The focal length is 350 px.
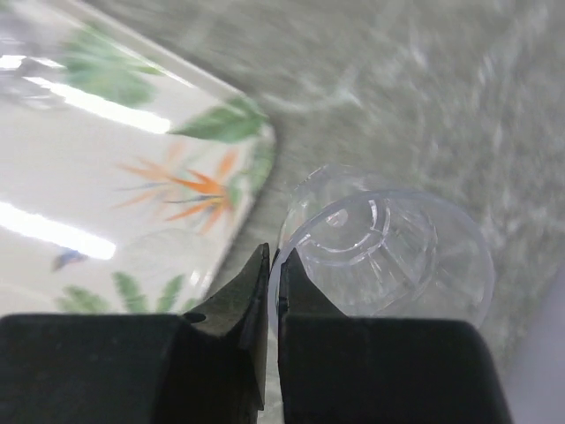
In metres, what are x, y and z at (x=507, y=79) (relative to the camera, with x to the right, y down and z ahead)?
(0.189, -0.113, 0.297)

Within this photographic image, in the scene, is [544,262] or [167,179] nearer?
[167,179]

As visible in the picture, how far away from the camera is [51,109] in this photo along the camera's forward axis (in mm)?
260

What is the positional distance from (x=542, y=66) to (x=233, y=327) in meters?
0.361

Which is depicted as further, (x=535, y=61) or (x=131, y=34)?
(x=535, y=61)

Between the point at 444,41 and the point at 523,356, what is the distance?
11.96 inches

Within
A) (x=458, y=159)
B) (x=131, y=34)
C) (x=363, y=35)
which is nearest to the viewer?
(x=131, y=34)

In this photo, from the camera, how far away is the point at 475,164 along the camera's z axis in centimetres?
30.5

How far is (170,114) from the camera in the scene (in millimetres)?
271

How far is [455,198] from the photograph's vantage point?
30.7 cm

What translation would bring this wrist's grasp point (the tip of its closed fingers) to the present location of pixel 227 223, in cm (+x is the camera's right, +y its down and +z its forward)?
(-4.5, -0.7, 13.7)

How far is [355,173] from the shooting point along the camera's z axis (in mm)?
294

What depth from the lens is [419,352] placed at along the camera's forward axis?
3.2 cm

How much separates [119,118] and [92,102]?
2.3cm

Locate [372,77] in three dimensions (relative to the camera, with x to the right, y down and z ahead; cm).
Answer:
(6.9, -11.0, 28.6)

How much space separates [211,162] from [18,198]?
0.150 meters

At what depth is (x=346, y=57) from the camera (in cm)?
28.2

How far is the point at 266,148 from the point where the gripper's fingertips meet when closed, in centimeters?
14.1

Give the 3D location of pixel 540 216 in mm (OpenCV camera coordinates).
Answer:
(232, 6, 317)

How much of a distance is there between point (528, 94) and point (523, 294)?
0.184 metres

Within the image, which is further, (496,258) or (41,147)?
(496,258)

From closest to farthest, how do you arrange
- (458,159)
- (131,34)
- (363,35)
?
(131,34) < (363,35) < (458,159)

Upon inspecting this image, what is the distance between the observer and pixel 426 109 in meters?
0.294

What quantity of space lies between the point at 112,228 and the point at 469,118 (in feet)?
1.025

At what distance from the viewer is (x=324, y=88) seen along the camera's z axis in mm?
284

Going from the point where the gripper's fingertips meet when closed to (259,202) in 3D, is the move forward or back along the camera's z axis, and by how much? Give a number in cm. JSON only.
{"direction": "forward", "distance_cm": 14.2}

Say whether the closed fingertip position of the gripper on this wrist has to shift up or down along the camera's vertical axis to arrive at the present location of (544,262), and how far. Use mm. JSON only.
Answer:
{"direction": "down", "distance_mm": 31}
